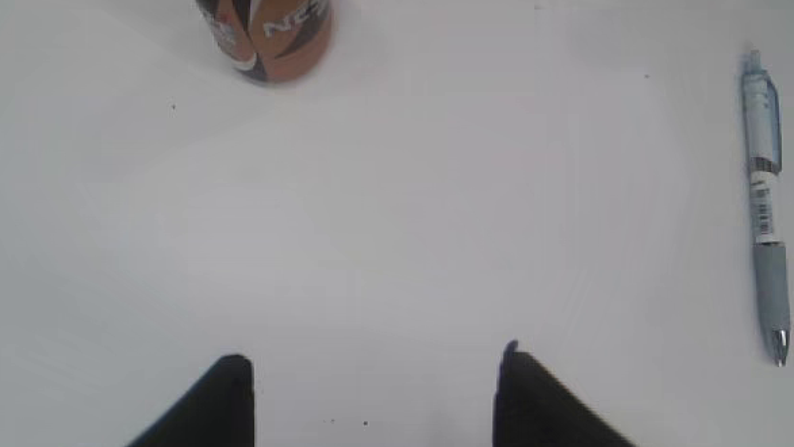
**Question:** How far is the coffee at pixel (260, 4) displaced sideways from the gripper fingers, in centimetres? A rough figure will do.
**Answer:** left: 4 cm

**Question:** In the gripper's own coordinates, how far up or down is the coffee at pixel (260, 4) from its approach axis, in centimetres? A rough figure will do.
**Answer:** up: 6 cm

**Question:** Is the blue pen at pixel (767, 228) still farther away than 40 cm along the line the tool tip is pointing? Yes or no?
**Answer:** no

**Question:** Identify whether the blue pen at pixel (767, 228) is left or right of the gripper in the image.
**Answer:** right

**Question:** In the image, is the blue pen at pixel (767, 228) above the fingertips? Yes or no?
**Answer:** yes

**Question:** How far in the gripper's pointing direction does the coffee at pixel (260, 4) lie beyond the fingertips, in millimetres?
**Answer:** 167 mm

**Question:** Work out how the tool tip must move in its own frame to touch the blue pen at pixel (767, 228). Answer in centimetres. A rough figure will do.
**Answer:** right: 18 cm, down: 4 cm, forward: 19 cm

